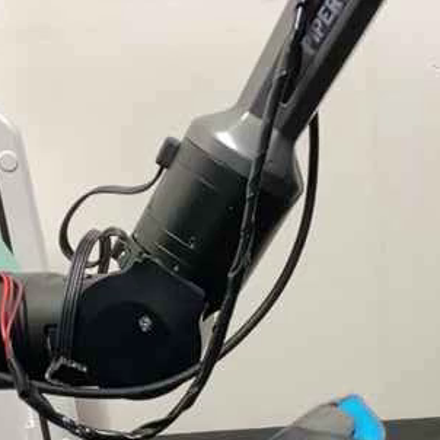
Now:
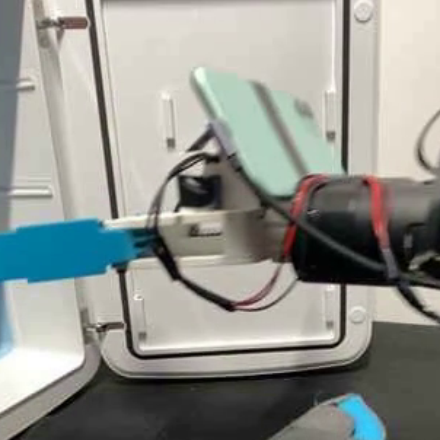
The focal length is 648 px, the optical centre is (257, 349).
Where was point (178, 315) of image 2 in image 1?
out of view
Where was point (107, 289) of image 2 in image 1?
out of view
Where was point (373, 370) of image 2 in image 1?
out of view
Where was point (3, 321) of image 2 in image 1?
out of view
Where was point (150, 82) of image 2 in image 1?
out of view
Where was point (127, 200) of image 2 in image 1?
out of view
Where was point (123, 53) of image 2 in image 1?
out of view
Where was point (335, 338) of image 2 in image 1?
out of view
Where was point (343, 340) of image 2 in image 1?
out of view
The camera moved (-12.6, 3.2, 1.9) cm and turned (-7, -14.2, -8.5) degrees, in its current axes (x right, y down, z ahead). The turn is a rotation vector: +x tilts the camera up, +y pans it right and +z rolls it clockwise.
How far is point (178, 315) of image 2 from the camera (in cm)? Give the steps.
Match in image 1: out of view, so can't triangulate
Depth by eye ≈ 62.8 cm
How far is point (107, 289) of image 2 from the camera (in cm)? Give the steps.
Match in image 1: out of view, so can't triangulate
Depth by eye ≈ 61.6 cm
